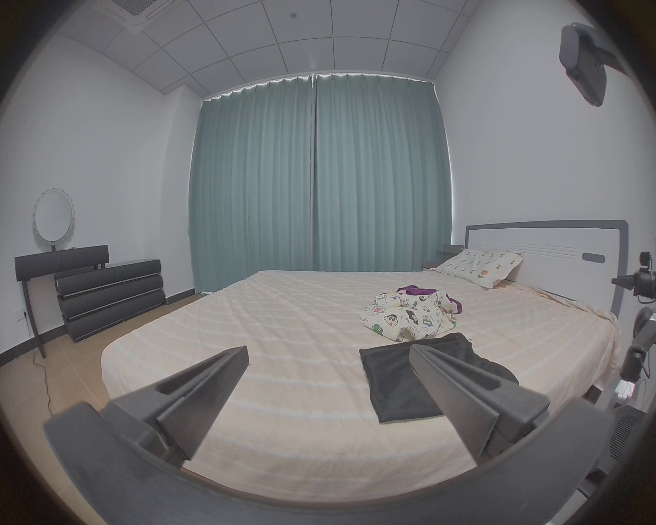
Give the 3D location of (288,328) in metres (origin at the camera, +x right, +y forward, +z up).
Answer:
(-0.128, 0.552, -0.218)

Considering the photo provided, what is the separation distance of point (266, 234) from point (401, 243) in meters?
1.498

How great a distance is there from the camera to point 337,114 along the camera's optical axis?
1.706 meters

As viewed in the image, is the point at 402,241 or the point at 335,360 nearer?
the point at 335,360

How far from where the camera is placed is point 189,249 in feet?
6.546

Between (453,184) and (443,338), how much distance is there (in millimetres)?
1994

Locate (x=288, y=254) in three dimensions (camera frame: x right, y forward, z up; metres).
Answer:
(-0.434, 1.922, 0.090)

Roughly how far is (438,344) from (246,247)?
2.014 metres

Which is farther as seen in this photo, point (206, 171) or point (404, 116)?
point (206, 171)

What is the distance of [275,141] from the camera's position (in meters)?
1.774

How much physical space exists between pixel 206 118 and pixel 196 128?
210 mm

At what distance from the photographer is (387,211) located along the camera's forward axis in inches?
71.67

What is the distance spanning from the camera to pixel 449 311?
0.543 metres

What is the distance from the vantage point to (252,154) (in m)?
1.805

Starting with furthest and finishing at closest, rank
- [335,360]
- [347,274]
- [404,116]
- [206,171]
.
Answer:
1. [206,171]
2. [404,116]
3. [347,274]
4. [335,360]

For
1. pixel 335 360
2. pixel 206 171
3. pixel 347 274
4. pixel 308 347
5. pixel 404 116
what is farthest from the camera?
pixel 206 171

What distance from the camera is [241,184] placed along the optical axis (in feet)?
6.080

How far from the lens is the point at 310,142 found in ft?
5.763

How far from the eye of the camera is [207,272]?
2.009 meters

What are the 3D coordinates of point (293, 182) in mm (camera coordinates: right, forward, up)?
(-372, 1822, 884)

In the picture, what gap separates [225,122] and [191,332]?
8.614 feet

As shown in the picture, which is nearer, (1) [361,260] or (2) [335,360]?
(2) [335,360]

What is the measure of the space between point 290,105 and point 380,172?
54.74 inches
